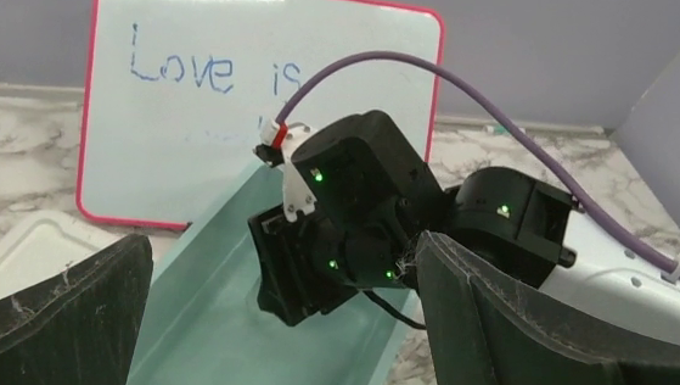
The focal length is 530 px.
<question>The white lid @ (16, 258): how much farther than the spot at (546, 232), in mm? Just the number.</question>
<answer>232</answer>
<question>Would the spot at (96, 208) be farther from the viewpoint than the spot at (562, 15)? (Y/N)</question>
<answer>N.</answer>
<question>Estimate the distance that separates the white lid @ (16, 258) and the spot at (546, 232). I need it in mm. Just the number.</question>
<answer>526</answer>
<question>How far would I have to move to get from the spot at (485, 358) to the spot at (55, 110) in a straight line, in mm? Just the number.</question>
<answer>764</answer>
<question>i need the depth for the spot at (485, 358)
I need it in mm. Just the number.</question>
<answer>98</answer>
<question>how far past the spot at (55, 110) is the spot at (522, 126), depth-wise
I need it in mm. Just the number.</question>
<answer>282</answer>
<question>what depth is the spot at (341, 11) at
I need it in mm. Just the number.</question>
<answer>630</answer>
